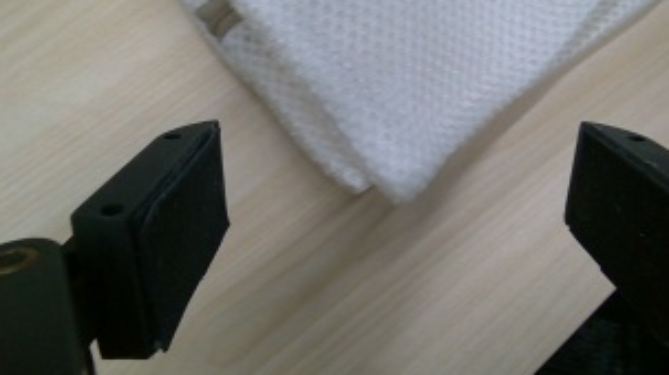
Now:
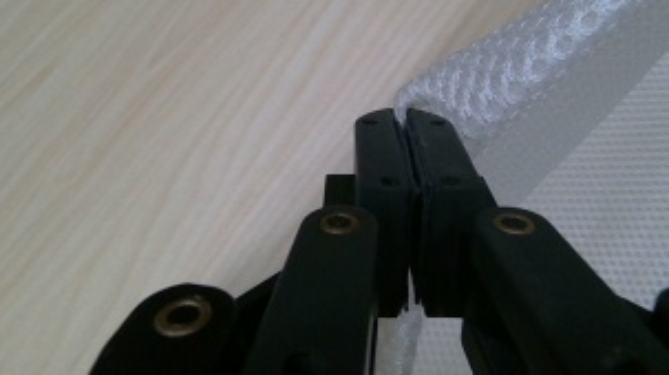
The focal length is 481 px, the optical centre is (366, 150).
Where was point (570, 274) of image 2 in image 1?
on the gripper
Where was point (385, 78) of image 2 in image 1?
out of view
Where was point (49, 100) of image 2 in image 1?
out of view
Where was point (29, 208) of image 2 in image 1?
out of view
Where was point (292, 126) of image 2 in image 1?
out of view
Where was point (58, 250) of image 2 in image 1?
out of view
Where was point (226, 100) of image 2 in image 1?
out of view
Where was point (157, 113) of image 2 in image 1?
out of view
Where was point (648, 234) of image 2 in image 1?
out of view
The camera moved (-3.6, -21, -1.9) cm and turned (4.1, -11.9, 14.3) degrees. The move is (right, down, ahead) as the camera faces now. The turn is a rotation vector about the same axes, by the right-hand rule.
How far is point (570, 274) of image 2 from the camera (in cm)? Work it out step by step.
Same point in image 1: it moves with the camera, so can't triangulate
Depth by eye ≈ 6.2 cm
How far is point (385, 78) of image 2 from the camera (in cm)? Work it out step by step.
Same point in image 1: out of view, so can't triangulate
Depth by eye ≈ 25.9 cm
